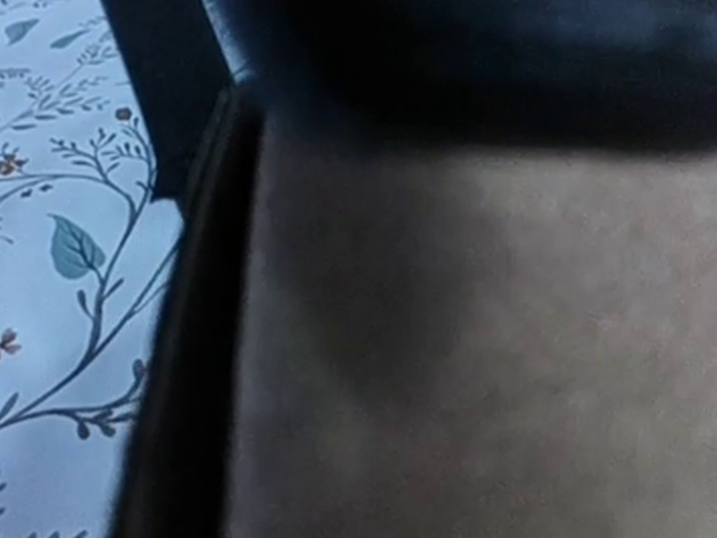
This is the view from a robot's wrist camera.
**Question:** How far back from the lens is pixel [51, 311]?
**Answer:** About 0.170 meters from the camera.

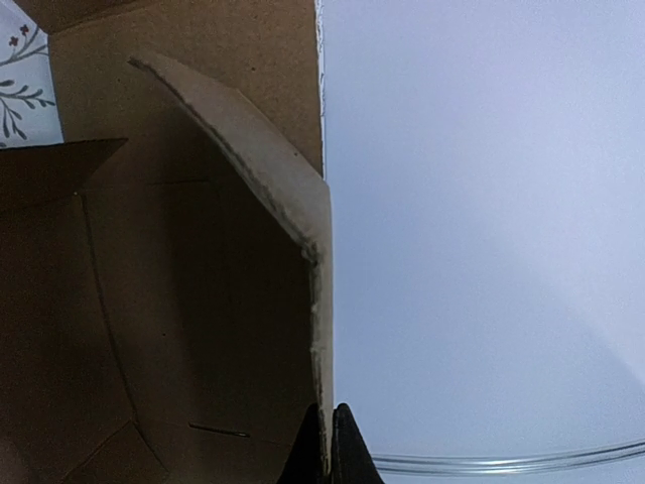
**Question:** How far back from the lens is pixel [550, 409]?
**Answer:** About 0.518 meters from the camera.

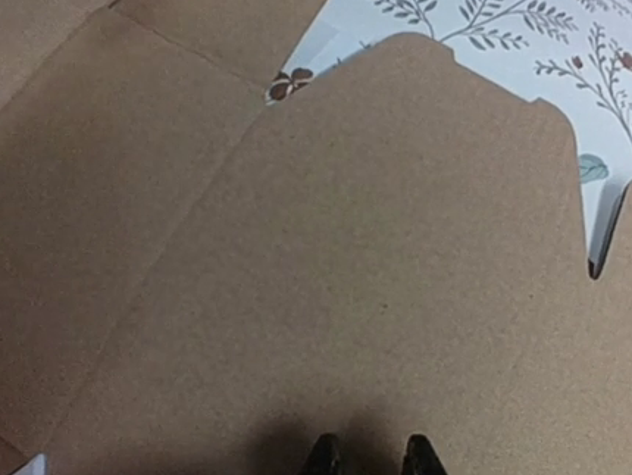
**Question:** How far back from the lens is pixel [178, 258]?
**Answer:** About 0.111 meters from the camera.

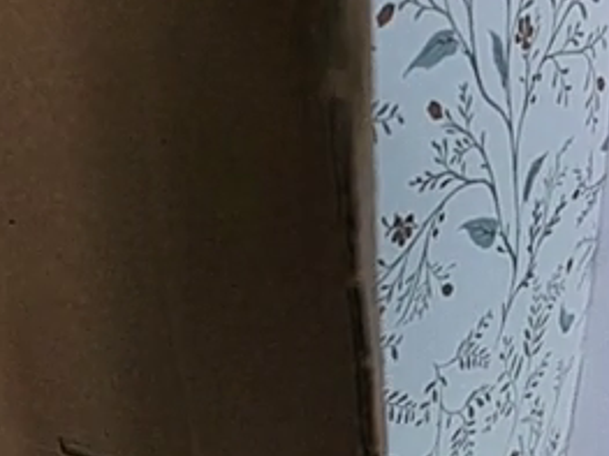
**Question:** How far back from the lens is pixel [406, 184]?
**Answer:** About 0.298 meters from the camera.

